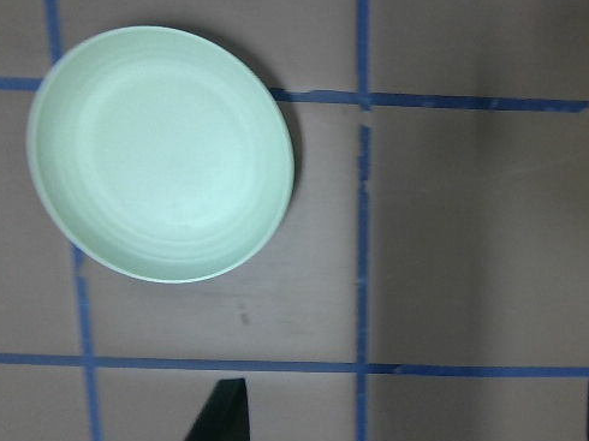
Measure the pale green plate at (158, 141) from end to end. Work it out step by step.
Physical span ≈ 20.4 cm
Edge pixels: (63, 58), (256, 252)
Span in the image = √((256 − 63)² + (252 − 58)²) = 274 px
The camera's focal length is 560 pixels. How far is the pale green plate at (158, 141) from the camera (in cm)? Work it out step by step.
Distance = focal length × physical span / span in the image = 560 × 20.4 / 274 = 41.7 cm
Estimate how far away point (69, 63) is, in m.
0.415
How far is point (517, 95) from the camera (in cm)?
45.5
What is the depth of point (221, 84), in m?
0.439
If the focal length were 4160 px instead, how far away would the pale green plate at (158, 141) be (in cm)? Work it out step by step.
Distance = focal length × physical span / span in the image = 4160 × 20.4 / 274 = 309.7 cm
